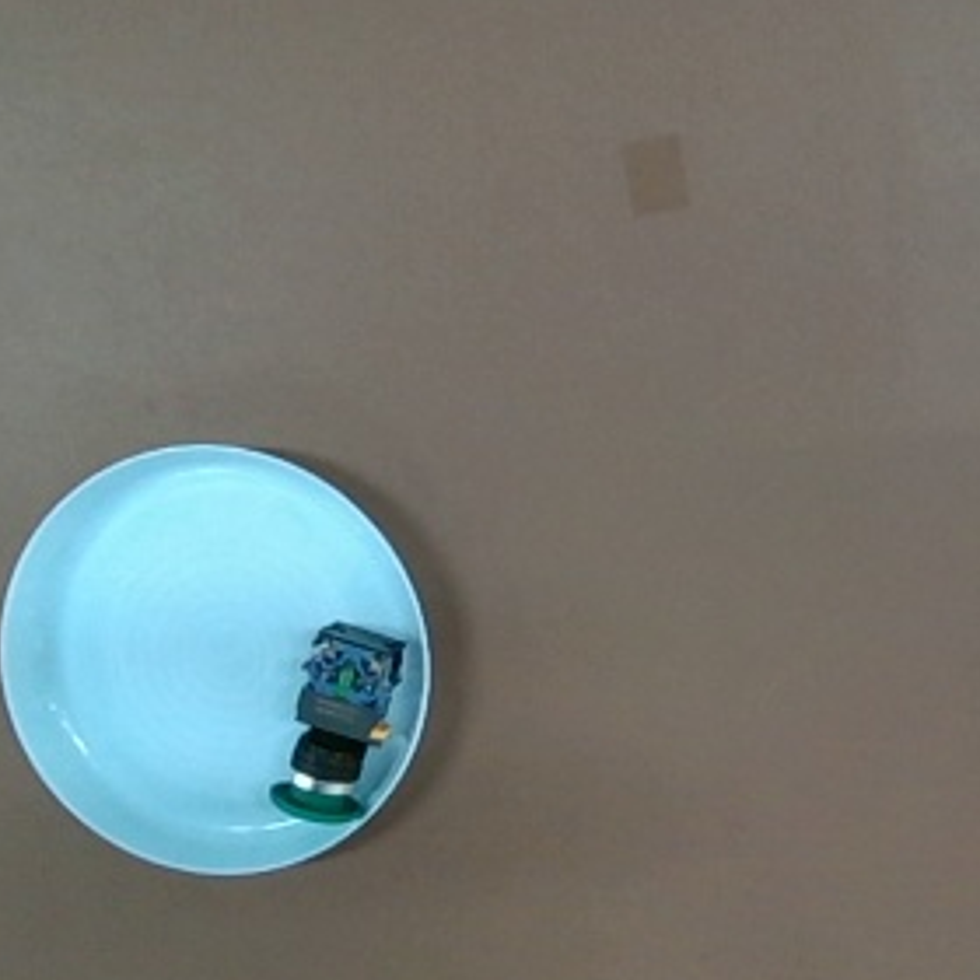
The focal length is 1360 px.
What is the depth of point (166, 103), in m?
0.566
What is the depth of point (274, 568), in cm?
58.2
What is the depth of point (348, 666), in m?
0.558
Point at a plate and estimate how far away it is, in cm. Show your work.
Pixel: (169, 600)
Edges: (1, 659), (428, 659)
Span in pixels = 428 - 1 = 427 px
Physical span: about 18.4 cm
Distance from the camera = focal length * physical span / span in pixels = 1360 * 18.4 / 427 = 58.6 cm
